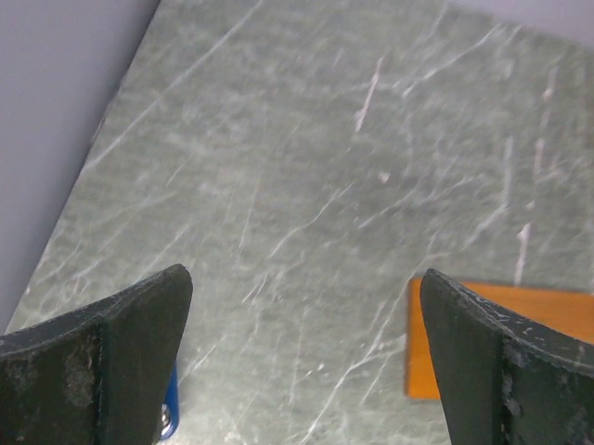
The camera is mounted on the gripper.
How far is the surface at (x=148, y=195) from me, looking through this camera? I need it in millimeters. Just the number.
446
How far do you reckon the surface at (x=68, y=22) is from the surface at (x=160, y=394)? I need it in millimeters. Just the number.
410
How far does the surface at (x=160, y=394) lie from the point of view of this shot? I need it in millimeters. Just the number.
123
